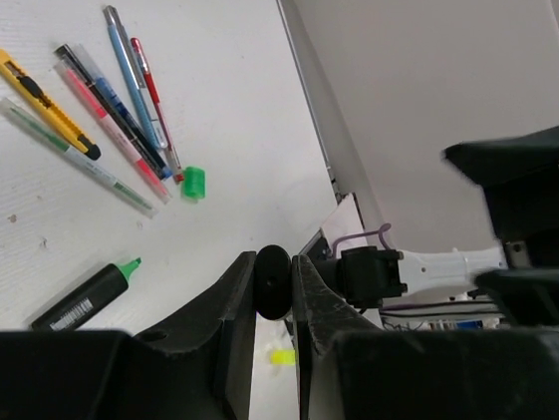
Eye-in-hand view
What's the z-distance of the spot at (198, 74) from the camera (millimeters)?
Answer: Roughly 487 mm.
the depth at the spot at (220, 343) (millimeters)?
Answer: Roughly 72 mm.
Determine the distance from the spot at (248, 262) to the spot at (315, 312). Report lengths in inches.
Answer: Roughly 1.9 in.
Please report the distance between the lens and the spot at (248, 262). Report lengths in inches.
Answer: Roughly 5.1 in.
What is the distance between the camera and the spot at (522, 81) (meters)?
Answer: Roughly 0.688 m.
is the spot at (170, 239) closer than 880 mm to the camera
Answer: Yes.
